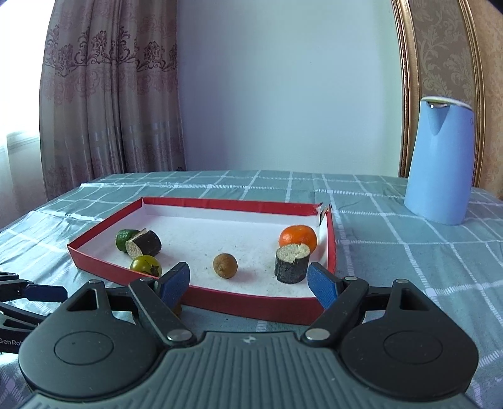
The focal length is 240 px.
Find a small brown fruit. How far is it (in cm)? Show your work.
Location: (224, 263)
Endpoints: (225, 253), (225, 278)
Size in pixels = 278 - 253 = 25 px
Physical size ≈ 2.6 cm
Distance = focal length * physical size / size in pixels = 240 * 2.6 / 25 = 25.0 cm
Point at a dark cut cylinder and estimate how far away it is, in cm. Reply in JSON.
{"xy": [292, 257], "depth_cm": 22.3}
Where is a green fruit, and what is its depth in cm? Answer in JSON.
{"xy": [124, 235], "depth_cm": 27.8}
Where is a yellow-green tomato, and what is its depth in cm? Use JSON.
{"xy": [145, 264], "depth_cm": 21.8}
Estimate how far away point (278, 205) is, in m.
0.347
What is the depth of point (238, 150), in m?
1.248
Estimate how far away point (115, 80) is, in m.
0.890
